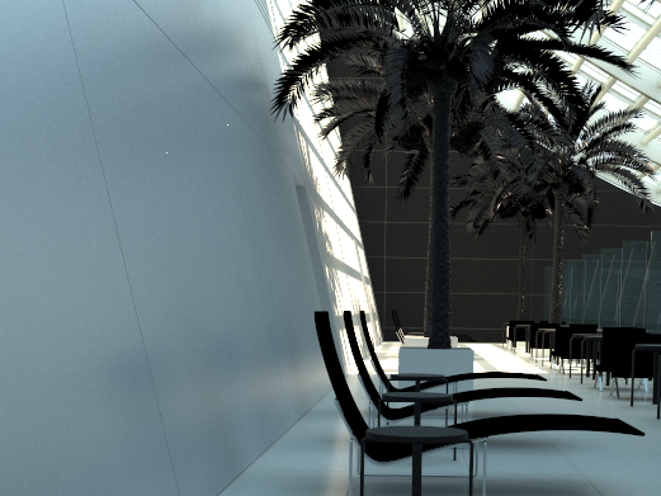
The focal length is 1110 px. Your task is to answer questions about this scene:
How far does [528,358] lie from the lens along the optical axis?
27.1m

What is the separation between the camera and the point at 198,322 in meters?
7.51

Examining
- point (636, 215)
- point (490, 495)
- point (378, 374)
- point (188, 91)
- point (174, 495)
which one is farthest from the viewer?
point (636, 215)

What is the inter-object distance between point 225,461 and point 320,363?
7.83 m

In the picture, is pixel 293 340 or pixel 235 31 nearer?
pixel 293 340

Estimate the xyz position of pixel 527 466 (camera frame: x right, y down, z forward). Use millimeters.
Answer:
(1485, 1635, 8176)

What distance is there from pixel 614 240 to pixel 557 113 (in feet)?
78.8

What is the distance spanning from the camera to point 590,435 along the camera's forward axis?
10256mm

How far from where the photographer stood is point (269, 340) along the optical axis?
35.1 ft

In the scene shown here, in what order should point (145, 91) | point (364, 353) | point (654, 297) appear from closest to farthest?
point (145, 91)
point (654, 297)
point (364, 353)

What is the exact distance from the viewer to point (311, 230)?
19.2 meters

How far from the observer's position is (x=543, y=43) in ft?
49.7

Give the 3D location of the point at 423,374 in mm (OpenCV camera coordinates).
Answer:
(933, 1274, 11139)

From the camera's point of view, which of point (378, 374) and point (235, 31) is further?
point (235, 31)

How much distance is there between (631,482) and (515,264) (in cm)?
3249

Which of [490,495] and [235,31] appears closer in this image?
[490,495]

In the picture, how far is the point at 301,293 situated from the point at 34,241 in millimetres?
10062

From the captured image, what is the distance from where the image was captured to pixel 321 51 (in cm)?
1511

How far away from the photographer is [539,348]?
26.0 metres

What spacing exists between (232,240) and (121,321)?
4.27 metres

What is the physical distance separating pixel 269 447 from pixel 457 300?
30.8m

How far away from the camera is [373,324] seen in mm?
34831

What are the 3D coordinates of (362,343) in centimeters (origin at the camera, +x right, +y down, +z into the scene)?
(74, 223, 2608)
